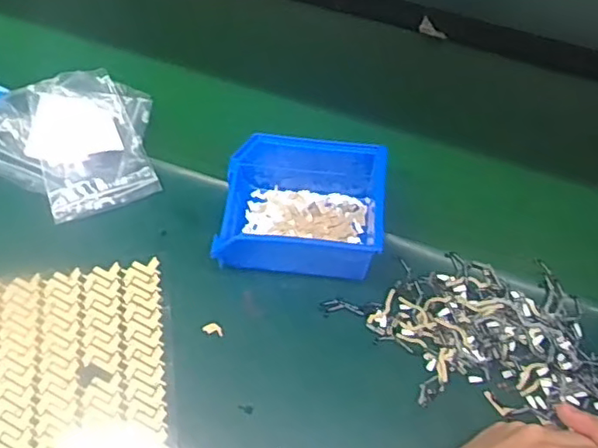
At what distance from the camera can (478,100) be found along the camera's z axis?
76.2cm

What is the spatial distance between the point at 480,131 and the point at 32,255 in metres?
0.54

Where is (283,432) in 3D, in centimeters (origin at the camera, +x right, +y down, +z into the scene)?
(-1.2, 16.4, 48.7)

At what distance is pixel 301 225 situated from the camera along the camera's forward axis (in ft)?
1.85

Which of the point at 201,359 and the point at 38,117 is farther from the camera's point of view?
the point at 38,117

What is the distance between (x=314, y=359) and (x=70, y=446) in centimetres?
19.8

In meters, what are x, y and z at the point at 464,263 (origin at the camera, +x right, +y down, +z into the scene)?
(0.148, 0.035, 0.550)

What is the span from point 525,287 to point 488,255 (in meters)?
0.04

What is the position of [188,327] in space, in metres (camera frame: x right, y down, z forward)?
(-0.093, 0.087, 0.522)

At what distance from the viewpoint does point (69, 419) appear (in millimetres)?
484

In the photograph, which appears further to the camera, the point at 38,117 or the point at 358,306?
the point at 38,117

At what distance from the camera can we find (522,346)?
518mm

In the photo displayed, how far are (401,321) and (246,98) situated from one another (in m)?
0.30

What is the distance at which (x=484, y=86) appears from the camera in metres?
0.76

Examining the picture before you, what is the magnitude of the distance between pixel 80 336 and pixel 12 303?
6.7 cm

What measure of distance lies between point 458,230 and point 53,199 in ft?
1.23

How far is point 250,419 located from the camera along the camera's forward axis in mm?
490

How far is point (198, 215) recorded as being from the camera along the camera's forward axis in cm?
57.3

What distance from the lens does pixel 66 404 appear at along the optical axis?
489 millimetres

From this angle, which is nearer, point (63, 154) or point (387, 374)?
point (387, 374)

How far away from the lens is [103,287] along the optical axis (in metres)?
0.54
